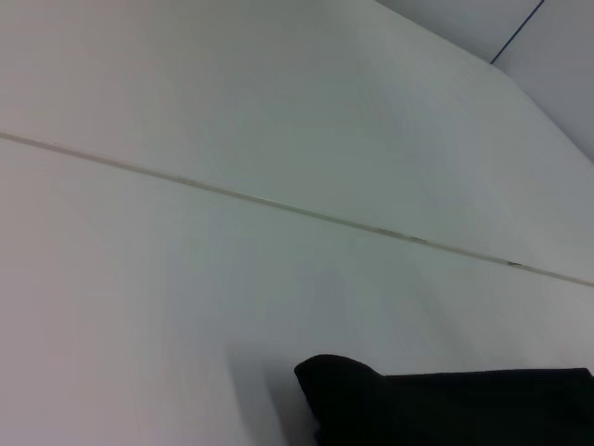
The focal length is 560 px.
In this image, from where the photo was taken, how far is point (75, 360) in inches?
7.64

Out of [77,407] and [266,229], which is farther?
[266,229]

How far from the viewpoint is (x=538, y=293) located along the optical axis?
43.3cm

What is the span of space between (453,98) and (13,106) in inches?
22.57

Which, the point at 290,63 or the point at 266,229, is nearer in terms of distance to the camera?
the point at 266,229

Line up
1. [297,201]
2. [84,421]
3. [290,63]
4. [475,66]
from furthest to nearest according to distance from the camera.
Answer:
[475,66], [290,63], [297,201], [84,421]

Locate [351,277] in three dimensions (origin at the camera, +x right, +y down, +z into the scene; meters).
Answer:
(0.034, 0.029, 0.316)

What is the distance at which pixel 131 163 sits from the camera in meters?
0.286

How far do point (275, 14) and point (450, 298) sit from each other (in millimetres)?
366

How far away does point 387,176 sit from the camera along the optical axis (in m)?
0.442

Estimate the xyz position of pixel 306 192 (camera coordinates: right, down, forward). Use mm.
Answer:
(10, -21, 358)

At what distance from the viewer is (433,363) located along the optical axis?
0.299 m

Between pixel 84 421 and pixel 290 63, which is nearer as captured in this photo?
pixel 84 421

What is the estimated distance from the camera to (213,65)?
0.420 metres

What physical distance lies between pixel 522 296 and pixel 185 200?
26.4 centimetres

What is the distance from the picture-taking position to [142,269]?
239mm

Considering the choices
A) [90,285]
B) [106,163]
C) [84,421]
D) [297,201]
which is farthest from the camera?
[297,201]

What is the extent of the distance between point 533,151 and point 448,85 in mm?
140

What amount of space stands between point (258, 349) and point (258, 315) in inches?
0.76

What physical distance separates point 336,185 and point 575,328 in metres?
0.211

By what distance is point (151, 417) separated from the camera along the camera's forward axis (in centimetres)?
19.4

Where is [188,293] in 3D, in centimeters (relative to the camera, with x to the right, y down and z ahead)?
(-4.4, 2.9, 24.3)

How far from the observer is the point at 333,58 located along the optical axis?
0.583 m
